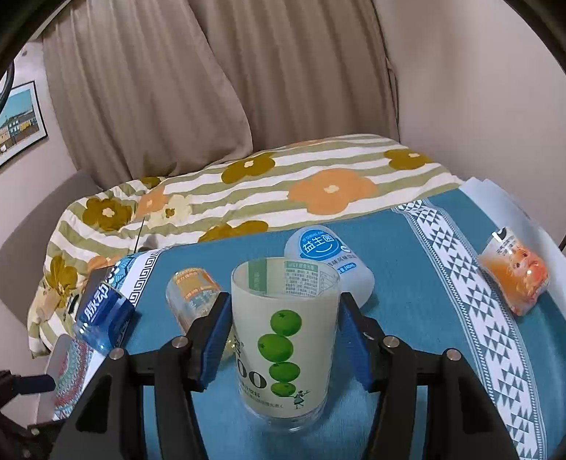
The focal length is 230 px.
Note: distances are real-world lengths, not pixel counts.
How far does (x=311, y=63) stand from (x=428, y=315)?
53.11 inches

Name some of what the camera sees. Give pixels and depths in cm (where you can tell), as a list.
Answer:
- green-labelled cup [284,342]: 8.7 cm
- blue tablecloth [400,320]: 17.4 cm
- orange-printed cup [515,281]

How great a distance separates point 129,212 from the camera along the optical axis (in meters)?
1.048

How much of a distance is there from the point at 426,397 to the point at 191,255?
13.57 inches

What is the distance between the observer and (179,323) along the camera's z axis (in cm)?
17.4

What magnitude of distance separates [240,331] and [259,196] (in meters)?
0.727

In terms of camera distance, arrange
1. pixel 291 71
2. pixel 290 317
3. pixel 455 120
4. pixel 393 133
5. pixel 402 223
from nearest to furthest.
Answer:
pixel 290 317
pixel 402 223
pixel 455 120
pixel 291 71
pixel 393 133

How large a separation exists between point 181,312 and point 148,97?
4.706ft

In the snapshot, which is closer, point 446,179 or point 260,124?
point 446,179

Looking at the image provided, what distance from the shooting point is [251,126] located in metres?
1.250

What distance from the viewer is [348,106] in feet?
3.913

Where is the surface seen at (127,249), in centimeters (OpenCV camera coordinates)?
(-65.7, 7.5, 78.1)

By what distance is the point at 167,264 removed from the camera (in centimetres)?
32.0

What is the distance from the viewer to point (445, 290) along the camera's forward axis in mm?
181

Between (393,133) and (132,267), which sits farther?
(393,133)

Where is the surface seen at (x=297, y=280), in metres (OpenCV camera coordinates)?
(0.008, 0.029, 0.125)

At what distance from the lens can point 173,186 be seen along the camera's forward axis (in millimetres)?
1077

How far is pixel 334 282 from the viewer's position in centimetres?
10.8
